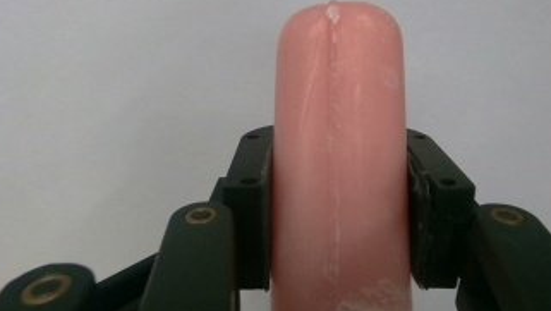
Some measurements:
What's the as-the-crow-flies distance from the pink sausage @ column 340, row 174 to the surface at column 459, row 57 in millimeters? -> About 145mm
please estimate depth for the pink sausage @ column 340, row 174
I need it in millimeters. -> About 68mm
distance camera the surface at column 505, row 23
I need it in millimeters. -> About 182mm
